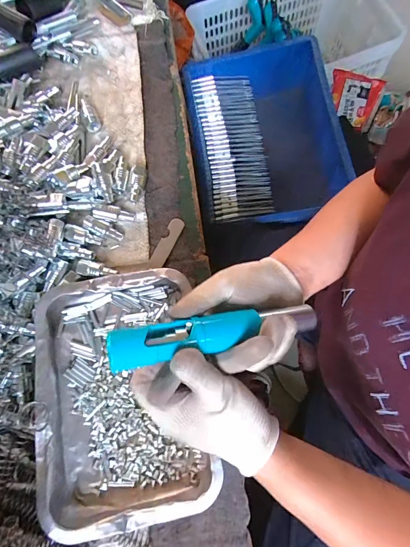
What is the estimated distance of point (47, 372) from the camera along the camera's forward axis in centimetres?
37.5

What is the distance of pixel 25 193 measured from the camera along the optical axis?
41.2 cm

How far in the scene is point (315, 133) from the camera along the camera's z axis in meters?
0.658

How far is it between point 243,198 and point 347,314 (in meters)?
0.424

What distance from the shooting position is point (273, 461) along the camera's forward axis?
255 mm

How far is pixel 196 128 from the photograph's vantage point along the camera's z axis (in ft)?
2.298

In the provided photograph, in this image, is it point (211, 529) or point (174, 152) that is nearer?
point (211, 529)

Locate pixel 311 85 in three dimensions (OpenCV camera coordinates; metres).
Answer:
(0.222, -0.393, 0.642)

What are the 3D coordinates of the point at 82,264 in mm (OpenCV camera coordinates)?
(-155, -14, 418)

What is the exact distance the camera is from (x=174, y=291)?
1.346 ft

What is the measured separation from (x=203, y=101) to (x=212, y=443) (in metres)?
0.689

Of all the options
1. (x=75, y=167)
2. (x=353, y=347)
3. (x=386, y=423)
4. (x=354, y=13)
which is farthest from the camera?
(x=354, y=13)

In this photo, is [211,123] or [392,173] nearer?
[392,173]

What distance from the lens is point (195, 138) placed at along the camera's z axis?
2.290ft

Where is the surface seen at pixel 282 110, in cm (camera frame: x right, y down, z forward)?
(17.7, -37.2, 70.3)

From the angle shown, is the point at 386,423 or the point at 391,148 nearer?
the point at 386,423

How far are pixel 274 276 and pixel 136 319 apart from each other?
7.58 inches

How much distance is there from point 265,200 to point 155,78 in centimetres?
33.7

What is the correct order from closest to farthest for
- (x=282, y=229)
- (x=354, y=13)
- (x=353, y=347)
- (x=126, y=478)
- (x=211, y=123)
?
(x=353, y=347)
(x=126, y=478)
(x=282, y=229)
(x=211, y=123)
(x=354, y=13)

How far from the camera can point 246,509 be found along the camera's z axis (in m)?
0.357

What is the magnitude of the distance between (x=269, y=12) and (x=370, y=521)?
1.210m

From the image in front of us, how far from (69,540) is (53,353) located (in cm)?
17.9

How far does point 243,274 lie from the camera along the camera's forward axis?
0.920 ft
